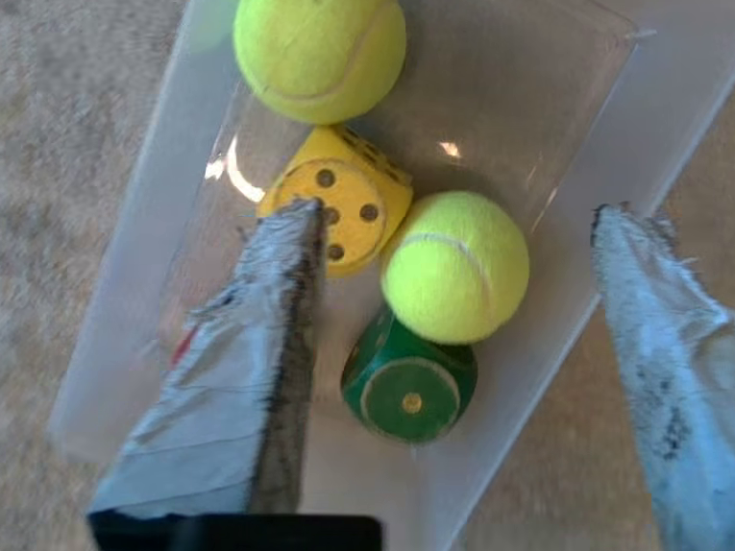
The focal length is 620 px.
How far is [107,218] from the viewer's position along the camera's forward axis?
1.031ft

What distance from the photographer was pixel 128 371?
33.7 cm

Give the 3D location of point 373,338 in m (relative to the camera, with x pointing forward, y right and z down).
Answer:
(0.295, 0.003, 0.030)

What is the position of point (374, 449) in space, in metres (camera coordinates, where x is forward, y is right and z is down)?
(0.352, 0.004, 0.099)

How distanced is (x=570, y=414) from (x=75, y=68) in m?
0.309

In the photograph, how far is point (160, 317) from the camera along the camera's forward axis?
0.327m

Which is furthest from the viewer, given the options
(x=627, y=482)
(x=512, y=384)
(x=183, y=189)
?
(x=627, y=482)

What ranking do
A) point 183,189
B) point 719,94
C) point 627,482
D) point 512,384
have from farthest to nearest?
point 627,482, point 183,189, point 512,384, point 719,94

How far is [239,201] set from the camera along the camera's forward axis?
30.3 centimetres

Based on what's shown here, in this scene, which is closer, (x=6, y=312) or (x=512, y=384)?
(x=512, y=384)

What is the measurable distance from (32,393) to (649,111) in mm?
342

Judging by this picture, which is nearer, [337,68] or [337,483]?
[337,68]

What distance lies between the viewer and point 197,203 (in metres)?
0.305

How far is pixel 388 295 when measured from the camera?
27.0 centimetres

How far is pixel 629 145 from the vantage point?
253mm

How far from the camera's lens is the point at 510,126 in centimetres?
29.0

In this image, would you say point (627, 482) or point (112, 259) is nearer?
point (112, 259)

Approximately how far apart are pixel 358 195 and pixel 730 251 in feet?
0.664

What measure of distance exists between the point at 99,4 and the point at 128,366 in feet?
0.590

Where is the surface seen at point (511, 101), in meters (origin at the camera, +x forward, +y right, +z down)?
(0.286, 0.068, -0.083)

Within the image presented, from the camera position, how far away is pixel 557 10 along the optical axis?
271 mm

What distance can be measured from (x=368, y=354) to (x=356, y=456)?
9.3 cm

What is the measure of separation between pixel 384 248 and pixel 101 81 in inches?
6.12
